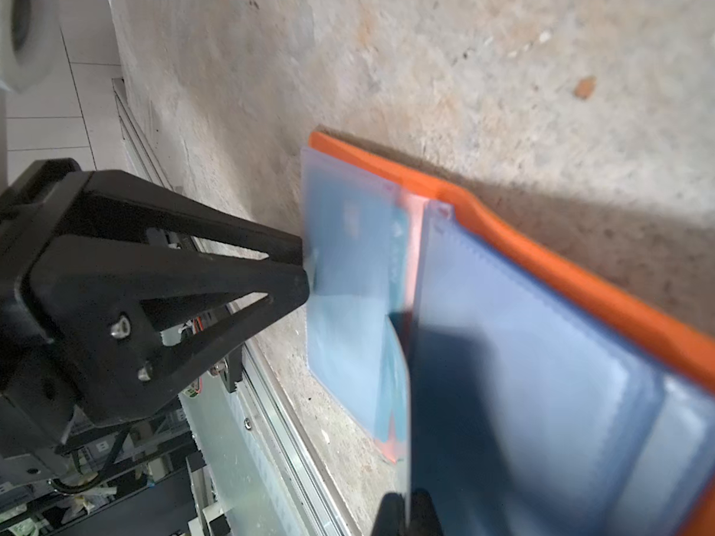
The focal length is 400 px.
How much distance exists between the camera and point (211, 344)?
0.154m

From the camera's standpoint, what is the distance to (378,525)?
0.245ft

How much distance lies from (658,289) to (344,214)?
9.2 cm

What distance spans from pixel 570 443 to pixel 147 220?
15.5 centimetres

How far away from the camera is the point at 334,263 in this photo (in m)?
0.147

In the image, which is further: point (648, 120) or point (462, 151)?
point (462, 151)

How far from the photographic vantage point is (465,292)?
90 mm

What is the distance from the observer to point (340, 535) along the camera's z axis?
22.2 centimetres

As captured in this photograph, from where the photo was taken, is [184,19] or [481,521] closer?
[481,521]

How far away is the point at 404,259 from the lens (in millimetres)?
112

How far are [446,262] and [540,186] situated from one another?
0.027m

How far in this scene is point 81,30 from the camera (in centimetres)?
49.2

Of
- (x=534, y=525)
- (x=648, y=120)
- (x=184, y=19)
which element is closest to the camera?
(x=648, y=120)

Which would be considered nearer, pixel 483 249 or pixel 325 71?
pixel 483 249

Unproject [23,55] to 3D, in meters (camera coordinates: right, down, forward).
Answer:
(-0.083, -0.050, 0.114)

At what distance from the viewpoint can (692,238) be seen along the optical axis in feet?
0.187

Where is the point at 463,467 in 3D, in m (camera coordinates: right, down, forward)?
(0.028, 0.048, 0.098)

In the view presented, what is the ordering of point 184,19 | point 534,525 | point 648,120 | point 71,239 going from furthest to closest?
point 184,19
point 71,239
point 534,525
point 648,120

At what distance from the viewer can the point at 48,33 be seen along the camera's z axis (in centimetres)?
12.3

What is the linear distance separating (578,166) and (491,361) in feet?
0.137

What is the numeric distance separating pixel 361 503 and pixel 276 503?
0.496ft

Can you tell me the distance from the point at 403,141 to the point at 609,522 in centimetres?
9.3

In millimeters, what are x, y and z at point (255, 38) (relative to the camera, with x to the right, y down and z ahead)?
(-41, -89, 176)
